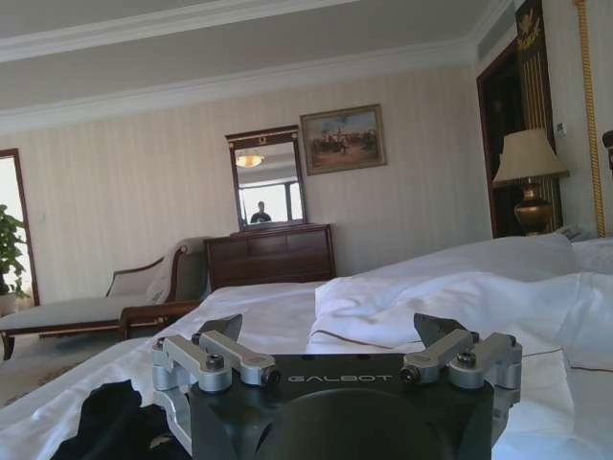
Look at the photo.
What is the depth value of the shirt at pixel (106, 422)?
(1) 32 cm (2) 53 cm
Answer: (2)
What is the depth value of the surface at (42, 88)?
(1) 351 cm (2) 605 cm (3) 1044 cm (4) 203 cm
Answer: (1)
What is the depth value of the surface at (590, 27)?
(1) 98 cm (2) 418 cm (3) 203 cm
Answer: (3)
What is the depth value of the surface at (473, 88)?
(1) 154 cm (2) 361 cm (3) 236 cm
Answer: (2)
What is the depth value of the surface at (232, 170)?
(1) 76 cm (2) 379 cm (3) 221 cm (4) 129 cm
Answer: (2)
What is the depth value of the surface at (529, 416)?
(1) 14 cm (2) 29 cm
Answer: (2)
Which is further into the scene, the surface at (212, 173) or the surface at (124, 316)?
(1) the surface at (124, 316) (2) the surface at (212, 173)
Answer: (2)
